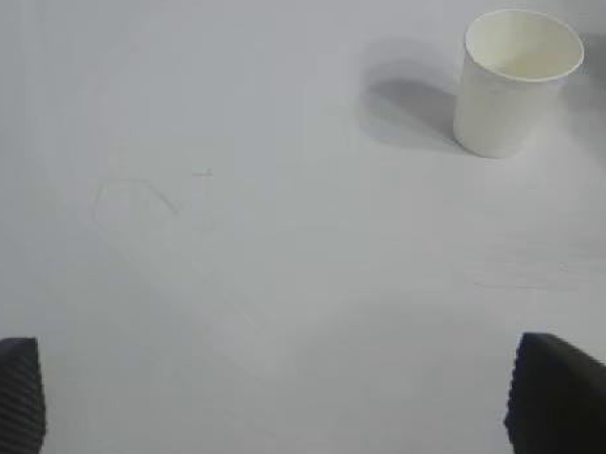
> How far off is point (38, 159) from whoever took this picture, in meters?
about 0.483 meters
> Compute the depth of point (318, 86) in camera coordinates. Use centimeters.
about 53.9 centimeters
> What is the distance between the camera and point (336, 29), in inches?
about 23.0 inches
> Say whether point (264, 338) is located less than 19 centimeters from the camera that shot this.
no
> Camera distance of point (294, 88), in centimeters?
about 53.8 centimeters
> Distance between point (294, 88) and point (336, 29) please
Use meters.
about 0.084 meters
